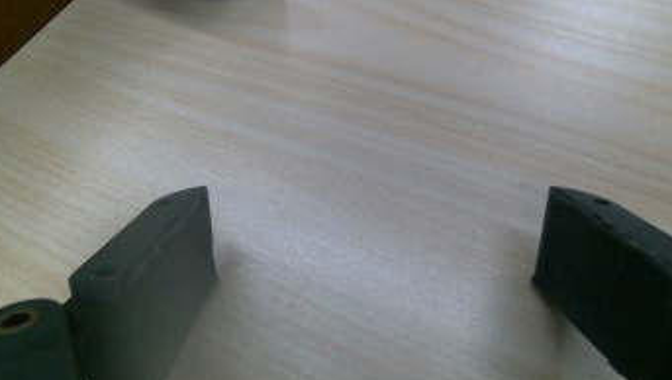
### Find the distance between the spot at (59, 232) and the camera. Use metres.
0.115 metres

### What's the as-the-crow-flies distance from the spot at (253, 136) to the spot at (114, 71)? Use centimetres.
5.5 centimetres

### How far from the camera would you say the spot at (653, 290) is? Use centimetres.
6.3 centimetres

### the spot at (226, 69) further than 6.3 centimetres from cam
yes

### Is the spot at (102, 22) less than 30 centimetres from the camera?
yes

